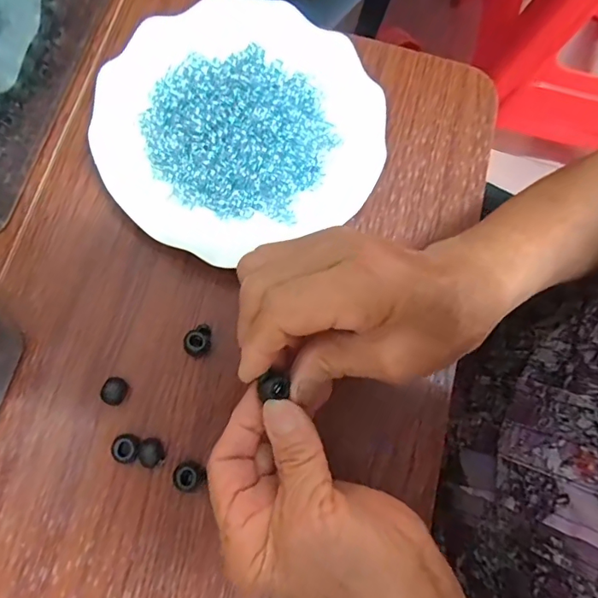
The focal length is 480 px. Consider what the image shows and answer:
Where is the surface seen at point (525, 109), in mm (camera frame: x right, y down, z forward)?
(386, -328, 855)

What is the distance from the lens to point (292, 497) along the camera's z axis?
7.75 inches

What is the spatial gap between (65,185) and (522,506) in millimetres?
340

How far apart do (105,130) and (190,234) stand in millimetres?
89

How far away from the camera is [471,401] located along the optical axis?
362mm

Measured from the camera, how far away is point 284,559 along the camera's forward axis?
19.1 cm

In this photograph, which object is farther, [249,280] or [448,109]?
[448,109]

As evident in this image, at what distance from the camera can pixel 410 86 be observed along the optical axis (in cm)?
35.4

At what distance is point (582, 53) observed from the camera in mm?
1127

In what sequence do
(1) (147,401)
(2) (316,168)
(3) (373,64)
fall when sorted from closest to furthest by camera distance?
(1) (147,401), (2) (316,168), (3) (373,64)

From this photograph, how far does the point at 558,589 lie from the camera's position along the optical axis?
0.248 meters

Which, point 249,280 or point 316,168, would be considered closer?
point 249,280

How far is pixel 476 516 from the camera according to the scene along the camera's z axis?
0.328 meters

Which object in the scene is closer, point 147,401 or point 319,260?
point 319,260

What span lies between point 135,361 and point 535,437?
0.233m

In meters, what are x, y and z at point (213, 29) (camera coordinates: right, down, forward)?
(-0.059, -0.185, 0.318)

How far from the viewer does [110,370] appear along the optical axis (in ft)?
0.904

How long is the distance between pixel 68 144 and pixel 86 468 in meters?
0.212

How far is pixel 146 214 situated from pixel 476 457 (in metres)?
0.269

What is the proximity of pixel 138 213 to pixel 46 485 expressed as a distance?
0.166 metres

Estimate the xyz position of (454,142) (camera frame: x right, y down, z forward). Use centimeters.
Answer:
(10.8, -11.2, 34.8)

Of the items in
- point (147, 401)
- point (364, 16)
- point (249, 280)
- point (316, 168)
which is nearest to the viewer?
point (249, 280)

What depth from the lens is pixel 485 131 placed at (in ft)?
1.162
